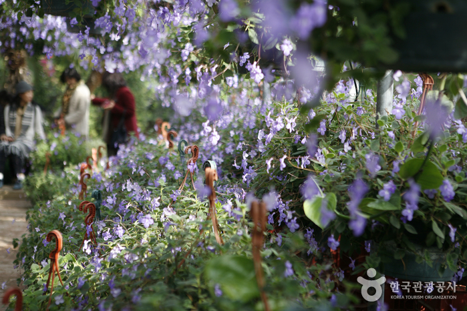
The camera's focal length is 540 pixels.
Give me the depth of the plant pot near (417, 267).
A: 377 cm B: 1345 cm C: 712 cm D: 199 cm
=> D: 199 cm
